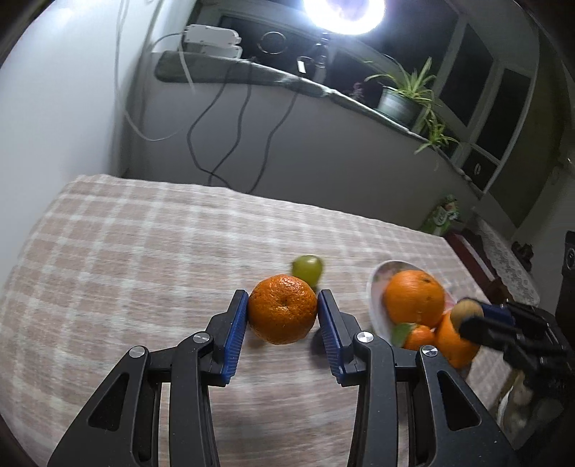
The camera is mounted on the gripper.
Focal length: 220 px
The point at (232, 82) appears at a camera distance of 39.6 cm.
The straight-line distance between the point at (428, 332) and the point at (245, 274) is 18.4 cm.
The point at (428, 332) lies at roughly 15.7 cm from the camera.
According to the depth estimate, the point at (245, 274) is 20.9 cm from the camera.
